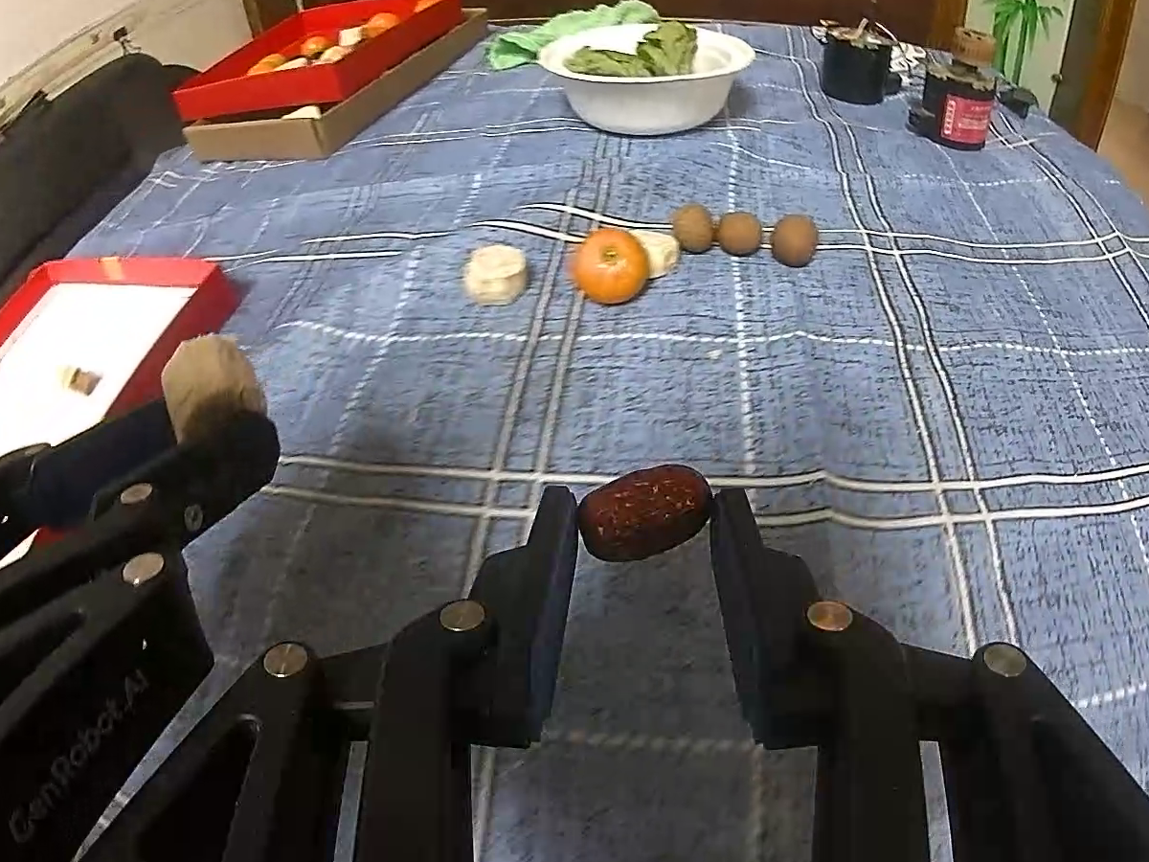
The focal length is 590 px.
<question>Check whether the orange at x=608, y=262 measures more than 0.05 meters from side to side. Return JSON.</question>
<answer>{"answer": false}</answer>
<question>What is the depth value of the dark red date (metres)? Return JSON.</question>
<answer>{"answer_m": 0.116}</answer>
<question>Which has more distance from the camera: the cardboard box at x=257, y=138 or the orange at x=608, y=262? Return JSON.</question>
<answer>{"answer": "cardboard box"}</answer>
